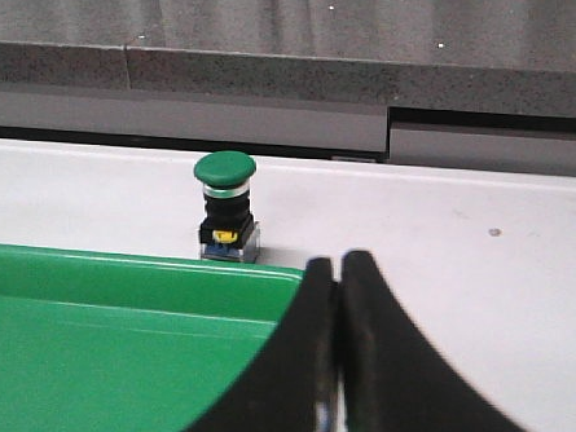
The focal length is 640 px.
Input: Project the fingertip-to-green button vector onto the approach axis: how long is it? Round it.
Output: About 0.26 m along the axis.
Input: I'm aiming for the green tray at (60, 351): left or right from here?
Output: The answer is left.
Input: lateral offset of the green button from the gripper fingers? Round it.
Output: That's 0.07 m left.
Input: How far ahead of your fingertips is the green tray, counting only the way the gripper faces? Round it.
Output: 0.19 m.
